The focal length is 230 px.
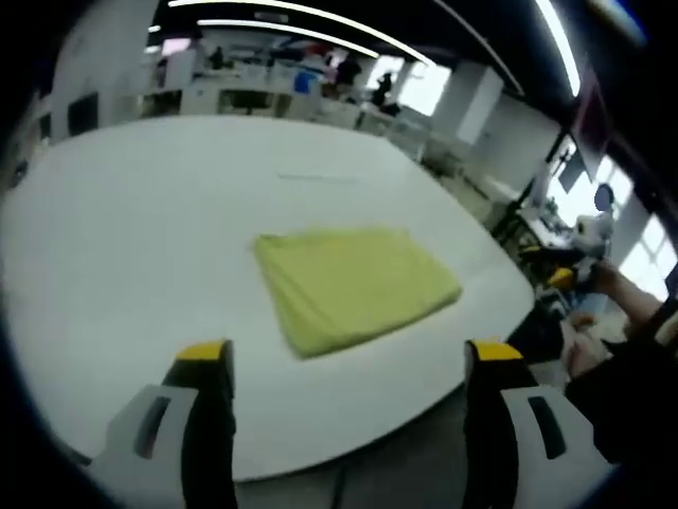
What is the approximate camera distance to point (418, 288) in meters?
0.411

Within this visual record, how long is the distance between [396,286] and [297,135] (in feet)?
2.428

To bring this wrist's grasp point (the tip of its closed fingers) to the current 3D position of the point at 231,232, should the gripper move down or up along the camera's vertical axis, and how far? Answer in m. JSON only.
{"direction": "up", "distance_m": 0.077}

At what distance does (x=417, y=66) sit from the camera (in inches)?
167.62

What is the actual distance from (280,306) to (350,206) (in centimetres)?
32.8

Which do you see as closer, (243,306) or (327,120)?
(243,306)

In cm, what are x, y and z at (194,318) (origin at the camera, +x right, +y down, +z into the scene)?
(-19.7, 9.1, 23.1)

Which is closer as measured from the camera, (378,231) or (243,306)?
(243,306)

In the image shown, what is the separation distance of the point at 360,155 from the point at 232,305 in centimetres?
77.5

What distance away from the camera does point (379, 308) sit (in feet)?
1.138

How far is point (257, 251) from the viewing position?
348mm

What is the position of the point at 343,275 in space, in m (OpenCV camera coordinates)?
(-0.006, 0.045, 0.372)

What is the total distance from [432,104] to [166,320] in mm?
5780

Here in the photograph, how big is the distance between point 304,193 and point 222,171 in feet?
0.732

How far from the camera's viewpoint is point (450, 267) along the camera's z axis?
19.86 inches

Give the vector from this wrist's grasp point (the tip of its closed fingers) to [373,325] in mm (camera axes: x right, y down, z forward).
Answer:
(41, 64, 196)

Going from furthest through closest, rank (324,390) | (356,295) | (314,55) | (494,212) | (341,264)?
(314,55)
(494,212)
(341,264)
(356,295)
(324,390)

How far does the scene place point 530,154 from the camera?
3.159 m

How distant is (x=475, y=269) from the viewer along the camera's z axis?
540 mm

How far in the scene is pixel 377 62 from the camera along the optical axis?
5.003 meters

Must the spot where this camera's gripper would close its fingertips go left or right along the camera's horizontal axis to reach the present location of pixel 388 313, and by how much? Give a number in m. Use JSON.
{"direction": "right", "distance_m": 0.068}

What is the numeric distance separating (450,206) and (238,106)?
3.112 m

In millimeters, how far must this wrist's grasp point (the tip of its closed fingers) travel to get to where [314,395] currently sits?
161

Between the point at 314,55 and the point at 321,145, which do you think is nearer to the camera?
the point at 321,145

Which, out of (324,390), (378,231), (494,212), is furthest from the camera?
(494,212)

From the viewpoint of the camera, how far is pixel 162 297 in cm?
22.7

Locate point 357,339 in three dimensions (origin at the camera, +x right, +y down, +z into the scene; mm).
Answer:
(14, 127, 295)
